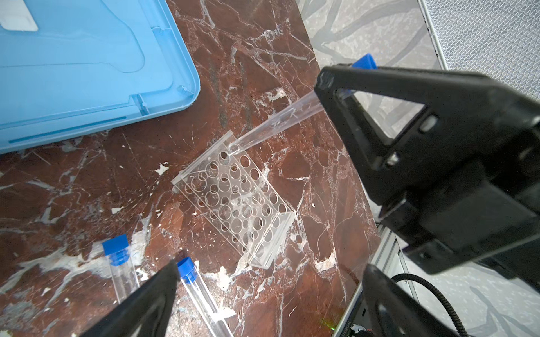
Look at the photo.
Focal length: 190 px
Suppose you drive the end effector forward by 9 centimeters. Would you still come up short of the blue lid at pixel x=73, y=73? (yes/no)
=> Yes.
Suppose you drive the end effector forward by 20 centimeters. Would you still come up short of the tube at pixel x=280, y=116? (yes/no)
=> No.
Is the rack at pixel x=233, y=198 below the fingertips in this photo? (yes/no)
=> No.
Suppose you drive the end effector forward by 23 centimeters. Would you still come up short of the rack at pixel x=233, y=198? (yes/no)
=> No.
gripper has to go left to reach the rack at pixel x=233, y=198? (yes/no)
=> Yes.
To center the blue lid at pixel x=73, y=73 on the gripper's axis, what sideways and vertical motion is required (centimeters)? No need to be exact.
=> Left by 17 centimeters, up by 8 centimeters.
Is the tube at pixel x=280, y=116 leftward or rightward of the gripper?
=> Right.
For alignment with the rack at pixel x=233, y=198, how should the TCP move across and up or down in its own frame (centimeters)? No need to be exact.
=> Left by 4 centimeters, down by 5 centimeters.
